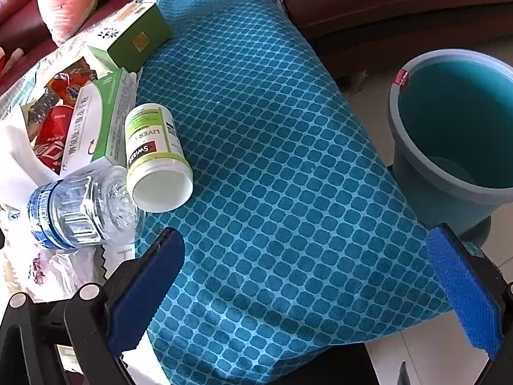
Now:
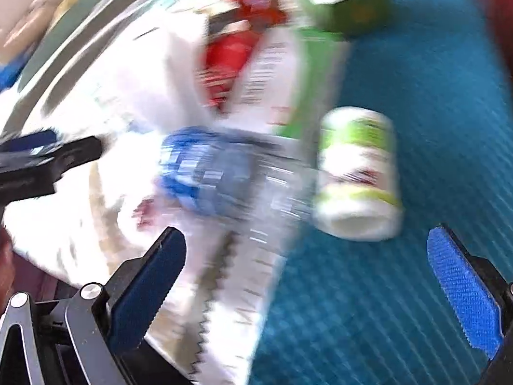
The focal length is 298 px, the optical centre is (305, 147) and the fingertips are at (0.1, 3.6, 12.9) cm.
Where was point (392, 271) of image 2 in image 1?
[221, 217]
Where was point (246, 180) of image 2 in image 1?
[82, 202]
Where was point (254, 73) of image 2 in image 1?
[73, 128]
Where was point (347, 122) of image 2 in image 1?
[129, 121]
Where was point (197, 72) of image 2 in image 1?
[37, 147]
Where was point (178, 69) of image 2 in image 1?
[21, 152]
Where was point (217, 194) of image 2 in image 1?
[70, 223]
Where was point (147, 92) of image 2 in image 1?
[6, 181]
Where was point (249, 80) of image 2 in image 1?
[71, 134]
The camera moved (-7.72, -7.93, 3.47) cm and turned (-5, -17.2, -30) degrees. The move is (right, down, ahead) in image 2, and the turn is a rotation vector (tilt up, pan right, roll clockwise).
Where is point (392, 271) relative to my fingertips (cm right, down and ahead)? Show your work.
Match in image 1: (221, 217)
Lens distortion: too large to triangulate
Depth: about 20.1 cm
Right of the camera: about 6.5 cm
Down from the camera: about 9.3 cm
From the fingertips = (right, down, depth) - fingertips = (6.5, 9.3, 20.1) - (0.1, 3.6, 12.9) = (6.4, 5.7, 7.2) cm
Is that point where the fingertips would close? no
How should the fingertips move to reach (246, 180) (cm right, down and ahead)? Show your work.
Match in image 1: (82, 202)
Lens distortion: too large to triangulate
Depth: about 20.3 cm
Right of the camera = (x - centre x) * depth / focal length = (246 - 305) * 20.3 / 298 = -4.0 cm
Down from the camera = (y - centre y) * depth / focal length = (180 - 147) * 20.3 / 298 = 2.2 cm
From the fingertips = (right, down, depth) - fingertips = (-4.0, 2.2, 20.3) - (0.1, 3.6, 12.9) = (-4.1, -1.4, 7.4) cm
Is that point where the fingertips would close? no
